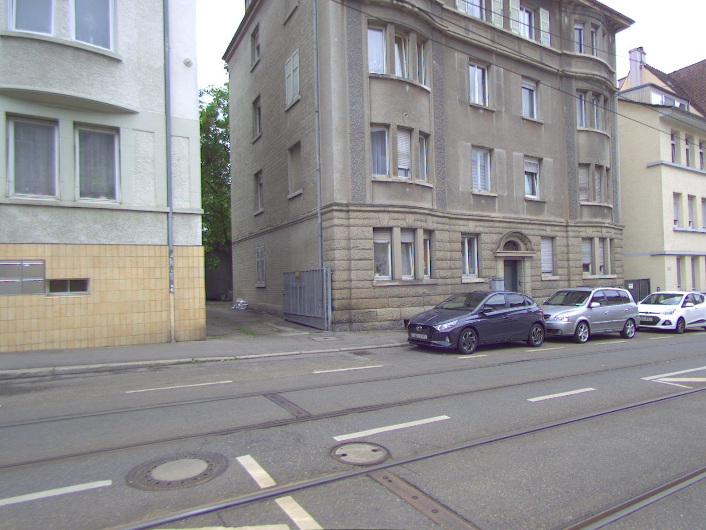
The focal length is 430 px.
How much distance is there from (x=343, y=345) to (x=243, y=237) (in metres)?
12.5

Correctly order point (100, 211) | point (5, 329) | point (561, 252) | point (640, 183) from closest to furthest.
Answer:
point (5, 329)
point (100, 211)
point (561, 252)
point (640, 183)

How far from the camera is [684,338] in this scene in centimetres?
1264

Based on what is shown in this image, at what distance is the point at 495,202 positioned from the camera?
1707 centimetres

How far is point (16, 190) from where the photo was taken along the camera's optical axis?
937 centimetres

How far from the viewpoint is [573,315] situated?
40.3 feet

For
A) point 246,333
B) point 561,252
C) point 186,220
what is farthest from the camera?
point 561,252

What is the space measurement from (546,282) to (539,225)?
7.84ft

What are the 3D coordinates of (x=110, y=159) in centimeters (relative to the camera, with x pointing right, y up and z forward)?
(-583, 243, 1055)

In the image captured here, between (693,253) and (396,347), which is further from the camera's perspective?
(693,253)

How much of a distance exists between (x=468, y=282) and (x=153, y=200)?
35.9ft

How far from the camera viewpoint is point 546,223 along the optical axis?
1854 centimetres

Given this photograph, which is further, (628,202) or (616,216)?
(628,202)

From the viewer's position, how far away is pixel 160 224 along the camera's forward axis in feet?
34.4

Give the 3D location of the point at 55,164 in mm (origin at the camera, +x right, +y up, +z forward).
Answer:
(-6462, 2081, 9563)

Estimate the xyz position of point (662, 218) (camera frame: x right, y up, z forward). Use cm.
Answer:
(1637, 233, 2273)

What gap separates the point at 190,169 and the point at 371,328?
670cm

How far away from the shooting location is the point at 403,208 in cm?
1407

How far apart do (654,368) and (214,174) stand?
3039 centimetres

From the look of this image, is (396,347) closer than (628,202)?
Yes

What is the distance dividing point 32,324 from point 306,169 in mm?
8806

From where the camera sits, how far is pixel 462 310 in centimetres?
1033

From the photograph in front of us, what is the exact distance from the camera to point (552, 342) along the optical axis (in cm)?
1166
